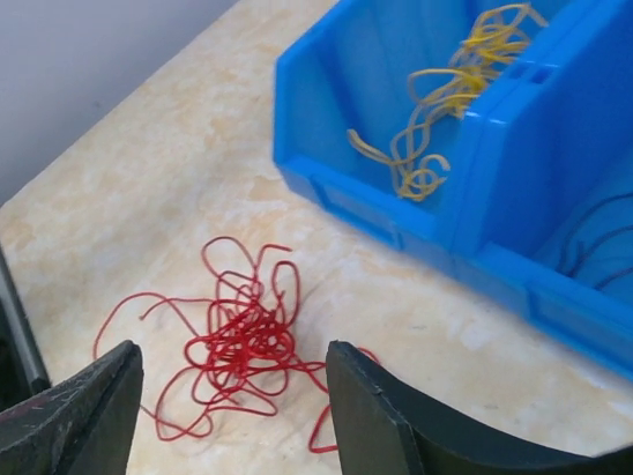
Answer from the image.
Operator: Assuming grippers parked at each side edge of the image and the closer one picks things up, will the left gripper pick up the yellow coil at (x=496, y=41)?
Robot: no
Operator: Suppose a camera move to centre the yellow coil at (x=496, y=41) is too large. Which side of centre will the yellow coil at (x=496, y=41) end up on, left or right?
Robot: left
